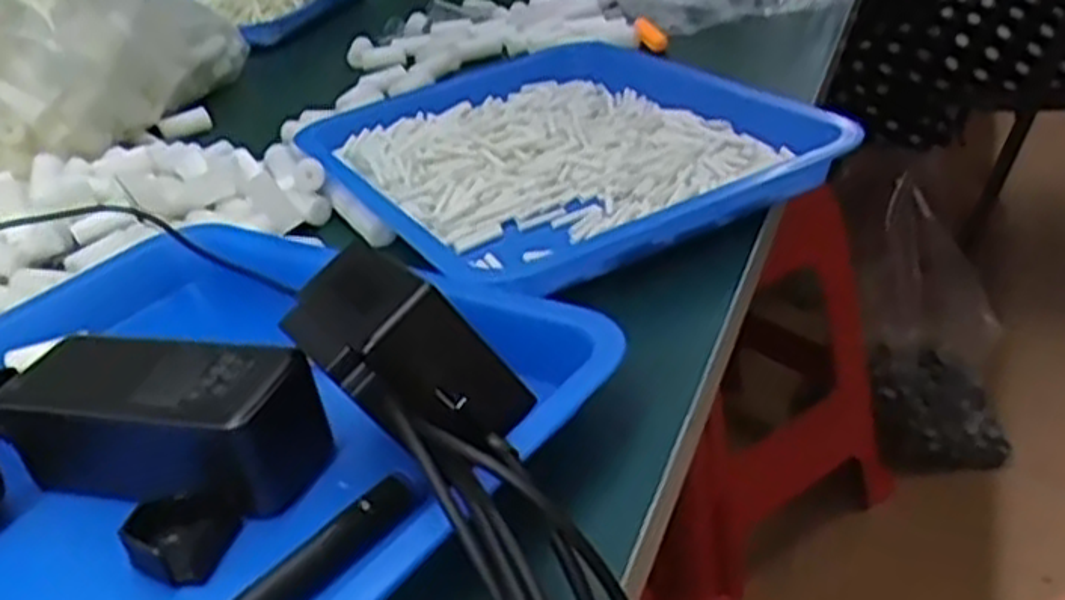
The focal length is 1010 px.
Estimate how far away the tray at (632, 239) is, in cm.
62.9
